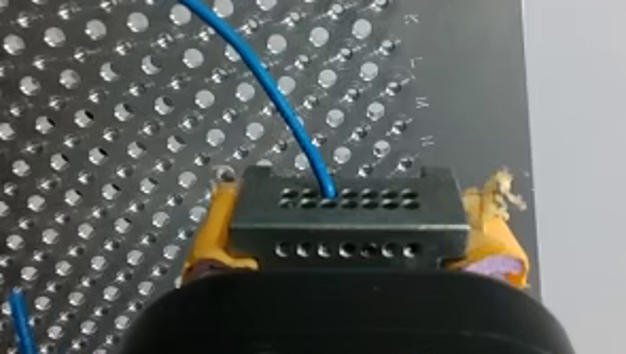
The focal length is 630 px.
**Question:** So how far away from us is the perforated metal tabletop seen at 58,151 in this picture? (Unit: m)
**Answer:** 0.327 metres

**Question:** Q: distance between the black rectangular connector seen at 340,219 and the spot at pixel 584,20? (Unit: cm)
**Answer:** 25.2 centimetres

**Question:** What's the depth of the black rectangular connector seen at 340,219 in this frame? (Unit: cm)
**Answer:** 11.5 centimetres

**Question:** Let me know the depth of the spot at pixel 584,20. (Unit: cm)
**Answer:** 31.2 centimetres

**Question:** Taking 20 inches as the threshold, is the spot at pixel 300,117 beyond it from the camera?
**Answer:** No

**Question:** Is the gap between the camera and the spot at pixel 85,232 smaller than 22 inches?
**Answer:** Yes

